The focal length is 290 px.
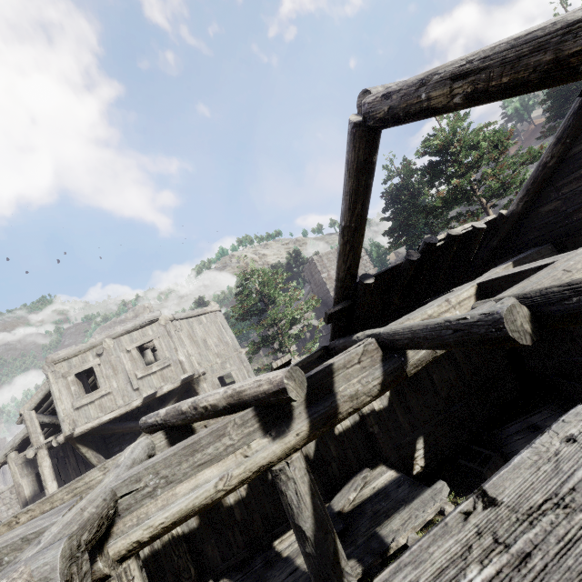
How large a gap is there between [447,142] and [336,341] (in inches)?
433

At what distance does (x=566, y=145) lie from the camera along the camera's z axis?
18.6 ft

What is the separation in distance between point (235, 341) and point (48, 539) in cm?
1258

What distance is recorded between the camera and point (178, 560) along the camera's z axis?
18.1ft

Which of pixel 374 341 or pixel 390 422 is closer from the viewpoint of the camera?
pixel 374 341

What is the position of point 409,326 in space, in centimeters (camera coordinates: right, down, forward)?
(176, 52, 430)

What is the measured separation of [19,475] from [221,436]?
16972 millimetres

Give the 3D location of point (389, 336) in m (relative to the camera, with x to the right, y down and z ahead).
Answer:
(1.61, 0.75, 4.75)

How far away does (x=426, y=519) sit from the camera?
4898mm

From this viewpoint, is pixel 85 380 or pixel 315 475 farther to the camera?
pixel 85 380

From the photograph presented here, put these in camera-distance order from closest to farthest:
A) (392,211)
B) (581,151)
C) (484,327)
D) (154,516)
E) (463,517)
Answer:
(463,517) → (484,327) → (154,516) → (581,151) → (392,211)

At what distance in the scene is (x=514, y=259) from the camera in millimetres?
6090

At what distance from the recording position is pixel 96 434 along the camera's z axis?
447 inches

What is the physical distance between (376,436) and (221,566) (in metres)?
4.15

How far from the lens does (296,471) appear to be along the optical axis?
160 inches

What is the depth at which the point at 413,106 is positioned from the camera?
3.05 metres

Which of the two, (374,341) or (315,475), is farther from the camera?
(315,475)

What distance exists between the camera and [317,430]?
14.0 ft

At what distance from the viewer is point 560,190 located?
604 cm

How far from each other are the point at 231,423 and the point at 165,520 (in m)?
1.28

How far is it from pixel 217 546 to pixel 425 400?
5752 mm

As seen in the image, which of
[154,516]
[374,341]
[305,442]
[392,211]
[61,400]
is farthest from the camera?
[392,211]

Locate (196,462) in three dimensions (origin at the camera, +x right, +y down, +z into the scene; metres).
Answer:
(-1.24, 2.26, 3.83)
